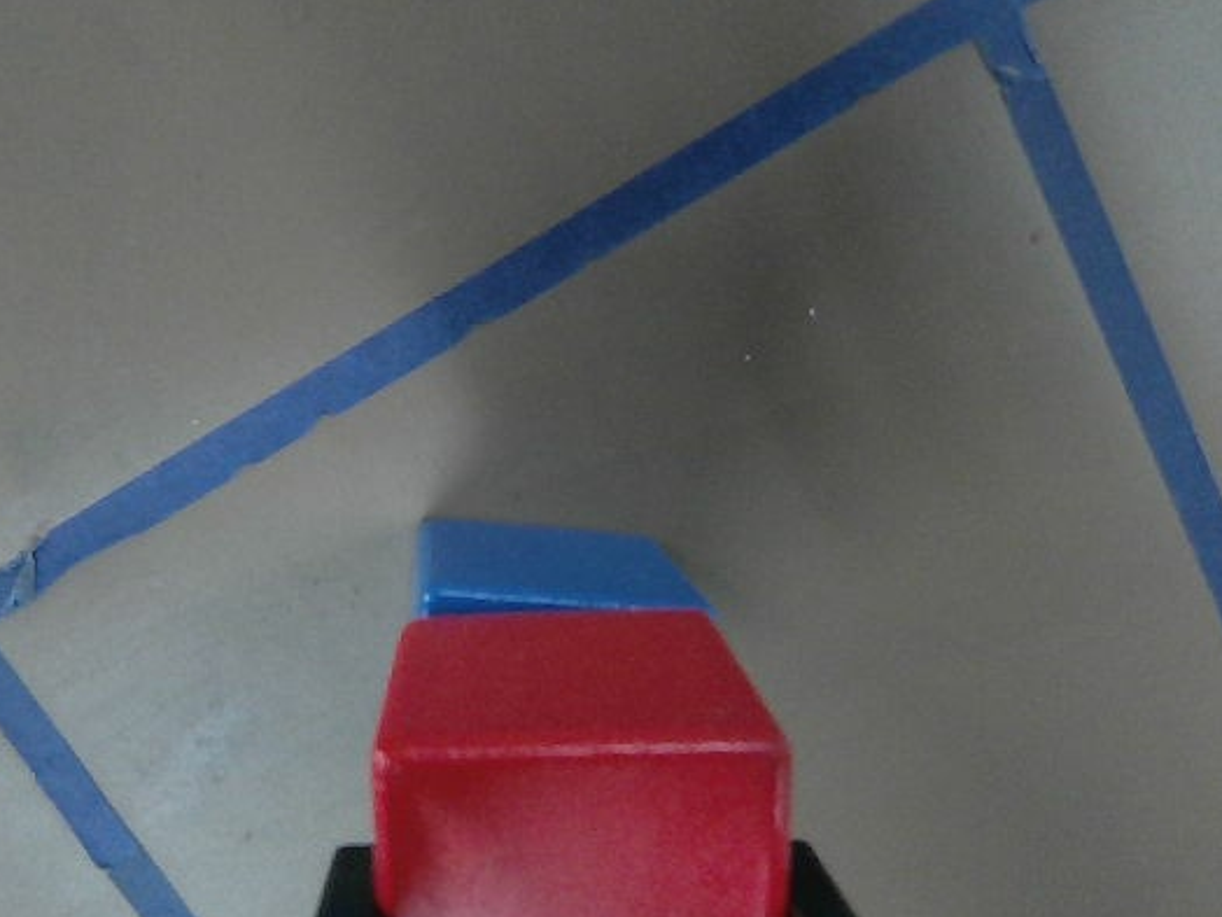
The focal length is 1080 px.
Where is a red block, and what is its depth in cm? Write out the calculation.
Location: (586, 766)
Edges: (378, 841), (787, 841)
Apparent size = 787 - 378 = 409 px
Actual size ~ 5.1 cm
Depth = focal length * actual size / apparent size = 1080 * 5.1 / 409 = 13.5 cm
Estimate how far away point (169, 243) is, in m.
0.206
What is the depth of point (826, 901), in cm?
13.5
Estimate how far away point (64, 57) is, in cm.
19.7
